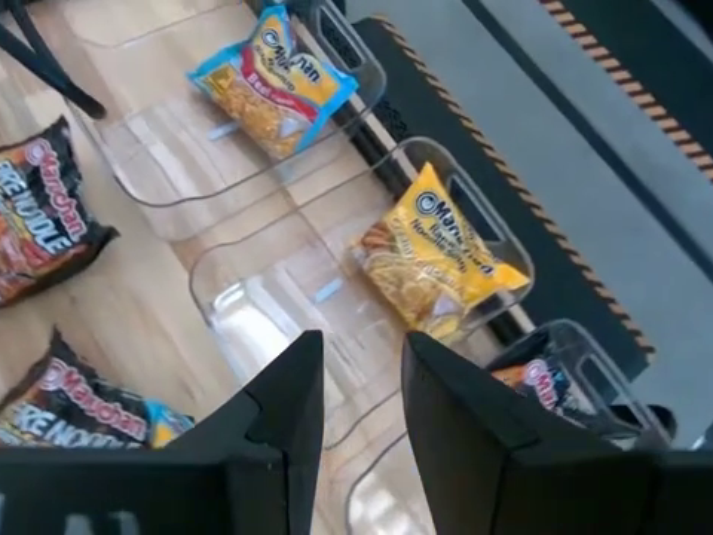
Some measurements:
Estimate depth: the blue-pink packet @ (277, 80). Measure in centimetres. Somewhere near 47 cm.
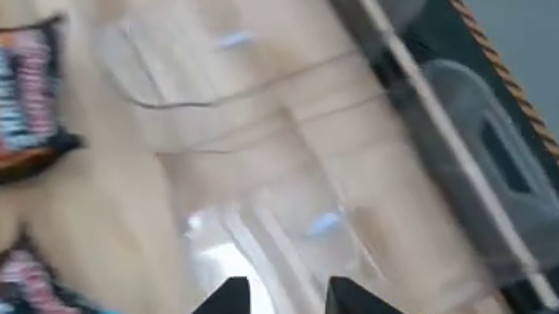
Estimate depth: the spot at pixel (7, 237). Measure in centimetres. Somewhere near 41 cm.
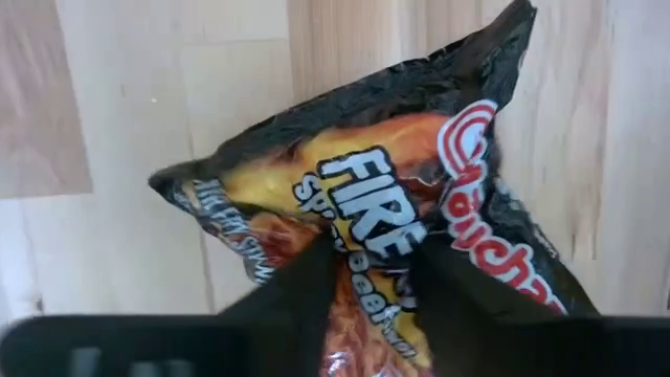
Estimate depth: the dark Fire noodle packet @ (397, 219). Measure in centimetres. Somewhere near 9 cm.
